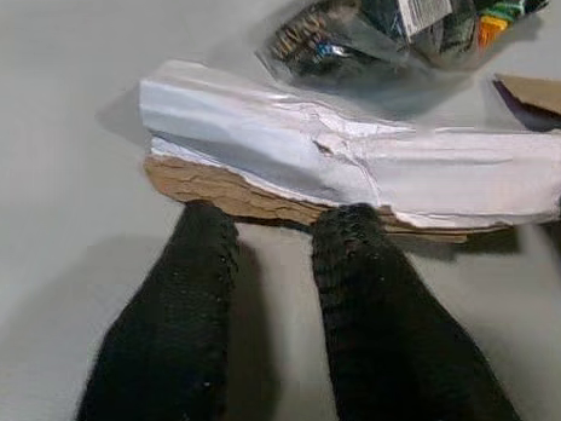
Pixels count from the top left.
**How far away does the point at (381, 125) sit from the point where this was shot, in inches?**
4.9 in.

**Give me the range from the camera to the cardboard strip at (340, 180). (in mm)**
116 mm.

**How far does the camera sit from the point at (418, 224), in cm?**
11.7 cm.

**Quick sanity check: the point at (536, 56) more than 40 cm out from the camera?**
Nope.

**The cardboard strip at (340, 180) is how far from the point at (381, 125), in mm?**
19 mm.

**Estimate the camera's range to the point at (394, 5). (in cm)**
11.9 cm.

